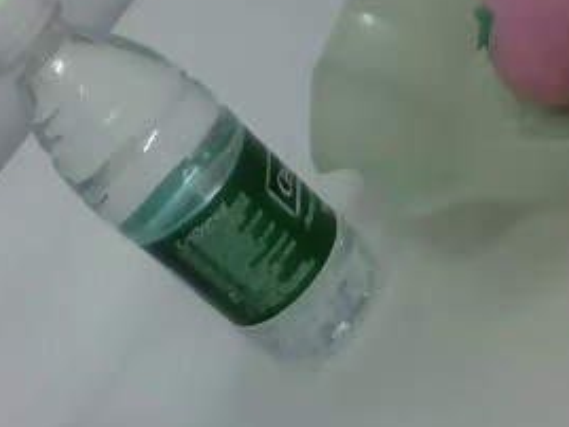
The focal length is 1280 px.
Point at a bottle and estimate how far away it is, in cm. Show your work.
Pixel: (180, 187)
Endpoints: (106, 222), (222, 104)
Span in the image = √((222 - 106)² + (222 - 104)²) = 165 px
Physical span ≈ 5.8 cm
Distance from the camera = focal length × physical span / span in the image = 1280 × 5.8 / 165 = 45.0 cm
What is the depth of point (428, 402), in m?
0.428
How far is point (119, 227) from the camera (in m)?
0.454
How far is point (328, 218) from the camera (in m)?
0.476
